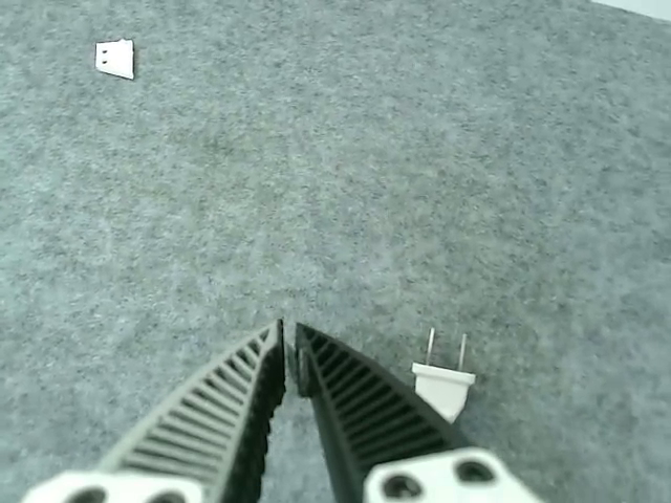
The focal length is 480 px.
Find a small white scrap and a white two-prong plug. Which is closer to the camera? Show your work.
Small white scrap: at (112, 55), depth ≈ 23.6 cm
White two-prong plug: at (441, 387), depth ≈ 17.1 cm
Compare the depths: 17.1 < 23.6
Closer to the camera: white two-prong plug
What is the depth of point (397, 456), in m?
0.081
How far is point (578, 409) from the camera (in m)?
0.182
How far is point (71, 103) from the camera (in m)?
0.225
